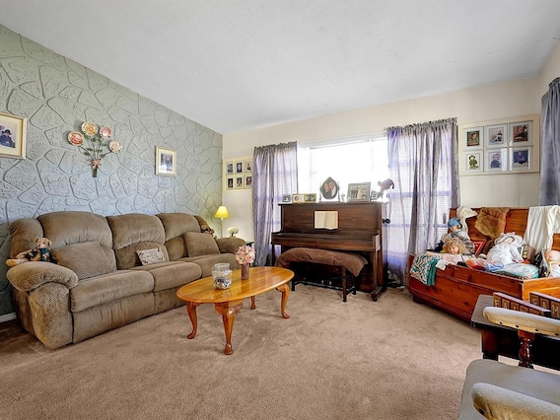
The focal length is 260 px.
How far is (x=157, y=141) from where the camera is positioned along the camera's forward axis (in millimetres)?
4202

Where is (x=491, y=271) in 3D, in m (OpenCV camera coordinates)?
(1.87, 0.54, 2.26)

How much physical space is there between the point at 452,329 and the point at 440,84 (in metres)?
2.75

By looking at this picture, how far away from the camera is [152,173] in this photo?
163 inches

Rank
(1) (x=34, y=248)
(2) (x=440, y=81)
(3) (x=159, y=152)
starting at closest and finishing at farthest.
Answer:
(1) (x=34, y=248) < (2) (x=440, y=81) < (3) (x=159, y=152)

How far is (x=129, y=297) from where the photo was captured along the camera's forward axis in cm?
258

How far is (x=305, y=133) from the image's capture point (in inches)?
174

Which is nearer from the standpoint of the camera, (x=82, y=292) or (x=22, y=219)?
(x=82, y=292)

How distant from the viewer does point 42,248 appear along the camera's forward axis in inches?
101

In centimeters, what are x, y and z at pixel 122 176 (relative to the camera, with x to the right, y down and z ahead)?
(-223, -47, 378)

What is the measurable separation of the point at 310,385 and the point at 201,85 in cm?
364

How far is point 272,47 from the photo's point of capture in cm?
272

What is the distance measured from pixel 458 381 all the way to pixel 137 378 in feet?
6.77

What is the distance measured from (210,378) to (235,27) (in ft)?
9.64

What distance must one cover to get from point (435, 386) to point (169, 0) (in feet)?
11.6

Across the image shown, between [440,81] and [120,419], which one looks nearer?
[120,419]

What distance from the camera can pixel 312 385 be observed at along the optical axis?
5.32 ft

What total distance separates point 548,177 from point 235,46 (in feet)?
11.1

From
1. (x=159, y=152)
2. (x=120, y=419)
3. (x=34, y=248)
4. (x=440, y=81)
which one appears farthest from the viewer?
(x=159, y=152)

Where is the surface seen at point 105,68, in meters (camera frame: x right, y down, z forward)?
(-2.23, -1.81, 3.40)

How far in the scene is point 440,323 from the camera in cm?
243

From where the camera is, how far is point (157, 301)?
280cm

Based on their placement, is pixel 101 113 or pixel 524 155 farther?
pixel 101 113
